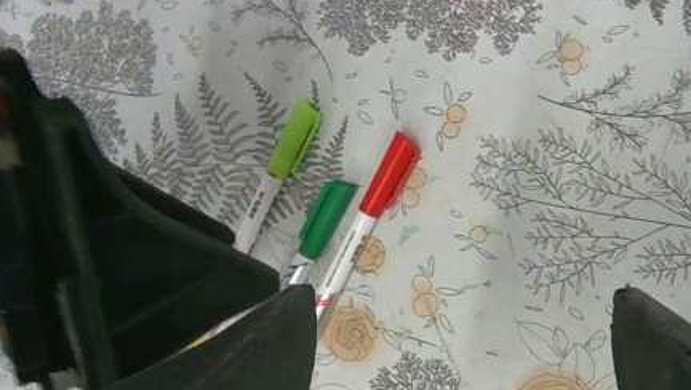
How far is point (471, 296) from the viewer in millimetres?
316

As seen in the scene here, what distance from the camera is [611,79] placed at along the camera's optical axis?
0.966 ft

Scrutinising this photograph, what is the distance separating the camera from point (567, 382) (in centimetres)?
29.0

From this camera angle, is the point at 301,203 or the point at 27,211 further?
the point at 301,203

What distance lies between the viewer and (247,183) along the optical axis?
15.15 inches

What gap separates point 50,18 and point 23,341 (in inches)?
11.37

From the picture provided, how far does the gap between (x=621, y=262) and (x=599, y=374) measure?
0.050 m

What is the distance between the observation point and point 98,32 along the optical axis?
448mm

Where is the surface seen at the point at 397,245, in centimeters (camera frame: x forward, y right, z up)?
(33.7, 2.6, -2.5)

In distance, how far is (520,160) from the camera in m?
0.311

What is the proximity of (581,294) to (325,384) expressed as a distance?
0.136m

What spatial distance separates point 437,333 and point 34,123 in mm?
186

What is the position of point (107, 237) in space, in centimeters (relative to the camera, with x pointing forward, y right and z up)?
(24.5, -7.7, -1.4)

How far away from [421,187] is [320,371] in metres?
0.105

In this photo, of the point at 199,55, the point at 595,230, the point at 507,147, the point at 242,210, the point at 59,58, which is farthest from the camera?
the point at 59,58

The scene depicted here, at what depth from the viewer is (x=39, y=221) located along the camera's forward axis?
236mm

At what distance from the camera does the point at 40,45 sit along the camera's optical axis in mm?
471

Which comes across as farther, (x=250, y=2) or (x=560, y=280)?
(x=250, y=2)

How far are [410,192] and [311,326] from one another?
196mm

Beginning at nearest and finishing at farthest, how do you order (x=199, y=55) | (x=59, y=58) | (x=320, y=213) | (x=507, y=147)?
(x=507, y=147), (x=320, y=213), (x=199, y=55), (x=59, y=58)

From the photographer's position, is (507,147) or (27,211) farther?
(507,147)

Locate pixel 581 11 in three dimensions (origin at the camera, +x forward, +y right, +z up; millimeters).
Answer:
(304, 107, 83)

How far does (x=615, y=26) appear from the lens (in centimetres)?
29.6
